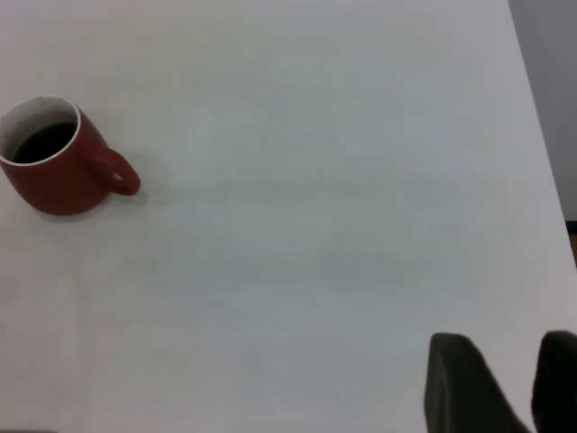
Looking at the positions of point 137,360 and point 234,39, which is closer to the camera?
point 137,360

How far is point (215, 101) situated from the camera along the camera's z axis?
0.625 m

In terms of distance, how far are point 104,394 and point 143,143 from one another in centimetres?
26.5

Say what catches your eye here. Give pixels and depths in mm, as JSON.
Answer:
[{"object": "cup", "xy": [54, 176], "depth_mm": 504}]

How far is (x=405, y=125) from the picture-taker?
599 millimetres

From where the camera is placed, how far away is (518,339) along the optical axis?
47.8 cm

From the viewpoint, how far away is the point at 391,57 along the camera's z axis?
0.651 meters

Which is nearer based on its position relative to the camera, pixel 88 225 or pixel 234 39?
pixel 88 225

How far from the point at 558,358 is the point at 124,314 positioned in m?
0.434

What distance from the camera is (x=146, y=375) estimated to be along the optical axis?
47.0 cm

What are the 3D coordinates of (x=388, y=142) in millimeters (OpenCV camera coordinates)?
(112, -84, 589)

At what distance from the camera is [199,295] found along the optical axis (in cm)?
50.6

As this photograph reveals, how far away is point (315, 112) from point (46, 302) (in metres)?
0.337

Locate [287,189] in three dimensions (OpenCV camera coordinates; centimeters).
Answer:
(0.4, -3.2, 56.2)

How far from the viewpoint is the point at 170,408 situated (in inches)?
17.96

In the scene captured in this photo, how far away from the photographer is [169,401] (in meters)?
0.459

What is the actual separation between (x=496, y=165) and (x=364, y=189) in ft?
0.458
